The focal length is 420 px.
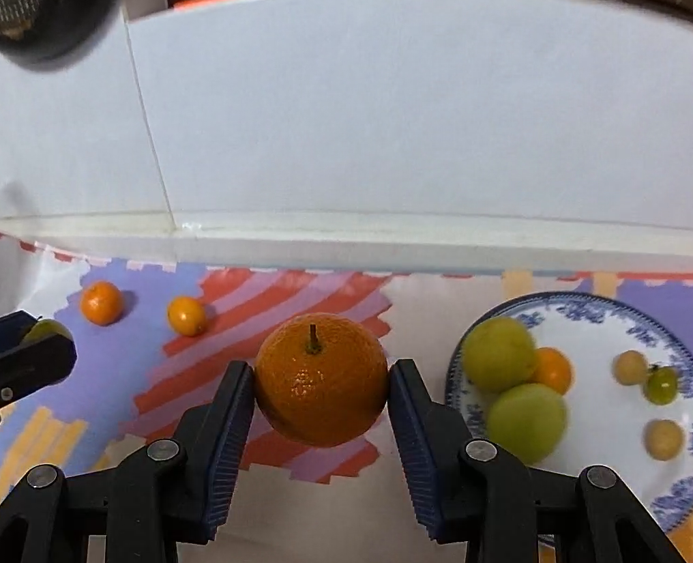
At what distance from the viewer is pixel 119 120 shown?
0.319 metres

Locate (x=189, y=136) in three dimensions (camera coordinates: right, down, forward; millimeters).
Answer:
(-132, -122, 324)

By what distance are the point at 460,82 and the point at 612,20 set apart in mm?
133

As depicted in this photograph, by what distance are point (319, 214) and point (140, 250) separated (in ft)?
0.629

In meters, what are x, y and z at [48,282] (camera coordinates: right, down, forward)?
(-0.333, 0.006, 0.388)

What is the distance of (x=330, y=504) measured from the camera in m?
0.218

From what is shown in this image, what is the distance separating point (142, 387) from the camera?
0.287 meters

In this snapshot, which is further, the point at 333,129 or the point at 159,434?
the point at 333,129

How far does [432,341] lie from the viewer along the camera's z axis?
1.024 ft

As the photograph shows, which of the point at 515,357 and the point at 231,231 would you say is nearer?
the point at 515,357

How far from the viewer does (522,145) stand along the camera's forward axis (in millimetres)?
293

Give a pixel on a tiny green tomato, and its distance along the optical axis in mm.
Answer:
(661, 383), 230 mm

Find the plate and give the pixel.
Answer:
(683,498)

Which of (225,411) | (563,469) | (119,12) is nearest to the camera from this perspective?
(225,411)

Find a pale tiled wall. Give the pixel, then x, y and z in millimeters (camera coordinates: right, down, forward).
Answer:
(451, 116), at (79, -121, 288)

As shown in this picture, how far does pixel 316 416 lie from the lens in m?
0.107

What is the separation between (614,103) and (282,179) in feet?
0.920

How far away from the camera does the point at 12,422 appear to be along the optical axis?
24.8 centimetres

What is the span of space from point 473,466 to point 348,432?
0.154ft

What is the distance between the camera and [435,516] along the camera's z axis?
6.7 centimetres
